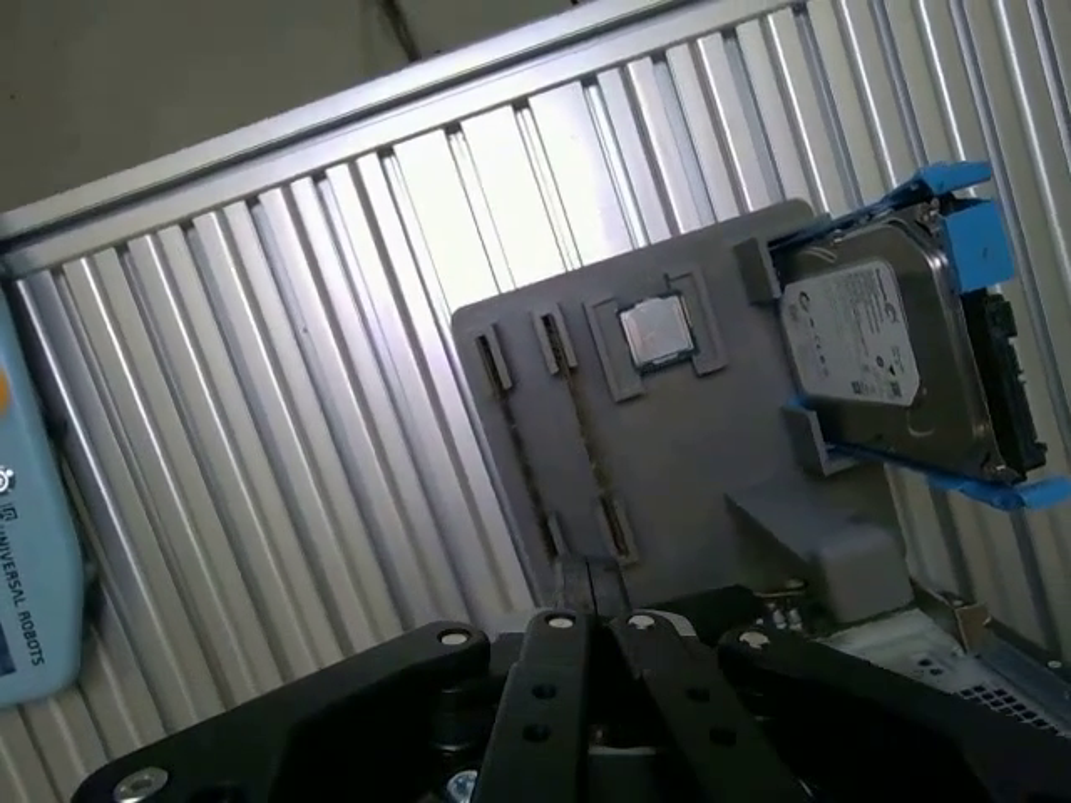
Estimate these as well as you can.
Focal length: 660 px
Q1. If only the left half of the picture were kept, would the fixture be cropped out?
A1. yes

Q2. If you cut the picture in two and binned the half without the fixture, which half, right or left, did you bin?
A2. left

